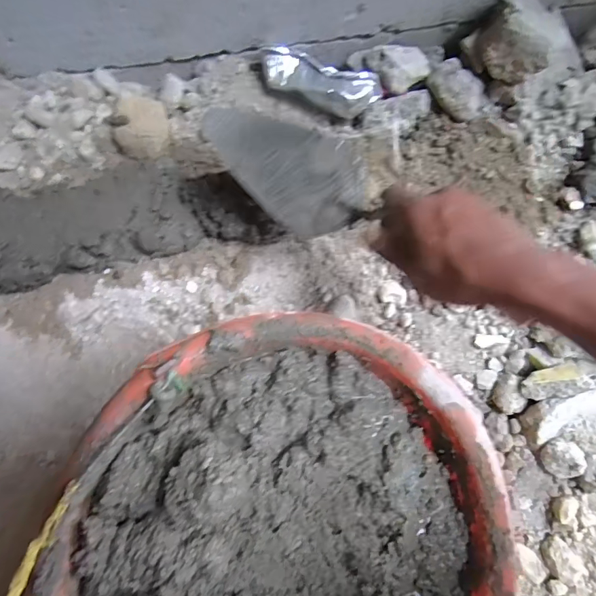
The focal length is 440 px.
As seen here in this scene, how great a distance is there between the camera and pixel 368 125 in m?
0.53

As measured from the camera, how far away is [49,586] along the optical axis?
0.24 metres

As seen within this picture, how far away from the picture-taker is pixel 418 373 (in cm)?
31.1

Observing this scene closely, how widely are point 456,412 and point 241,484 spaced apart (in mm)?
152

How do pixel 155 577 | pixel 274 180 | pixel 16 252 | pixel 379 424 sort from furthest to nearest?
1. pixel 16 252
2. pixel 274 180
3. pixel 379 424
4. pixel 155 577

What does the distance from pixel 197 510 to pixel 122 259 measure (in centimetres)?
30.5

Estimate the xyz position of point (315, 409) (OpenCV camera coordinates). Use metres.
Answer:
(0.013, 0.080, 0.310)

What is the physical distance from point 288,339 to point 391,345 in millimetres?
74

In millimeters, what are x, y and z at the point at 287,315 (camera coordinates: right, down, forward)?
(-8, 13, 317)

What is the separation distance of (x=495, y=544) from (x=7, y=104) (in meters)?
0.65

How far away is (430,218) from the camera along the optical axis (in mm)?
301

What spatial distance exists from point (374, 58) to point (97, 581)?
1.884ft

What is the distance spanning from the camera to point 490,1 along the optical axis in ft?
1.67

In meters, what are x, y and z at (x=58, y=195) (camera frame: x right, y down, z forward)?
(-0.267, -0.114, 0.485)

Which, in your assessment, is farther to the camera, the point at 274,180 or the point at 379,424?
the point at 274,180

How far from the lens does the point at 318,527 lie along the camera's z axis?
0.28 m

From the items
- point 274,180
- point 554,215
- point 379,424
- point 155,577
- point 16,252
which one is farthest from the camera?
point 554,215

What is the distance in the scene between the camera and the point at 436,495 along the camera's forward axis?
0.975ft

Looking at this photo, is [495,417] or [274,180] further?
[495,417]

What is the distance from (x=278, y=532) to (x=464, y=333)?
1.011 feet

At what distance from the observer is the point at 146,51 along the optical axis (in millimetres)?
507

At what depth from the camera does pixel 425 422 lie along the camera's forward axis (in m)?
0.32

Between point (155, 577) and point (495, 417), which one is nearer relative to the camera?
point (155, 577)
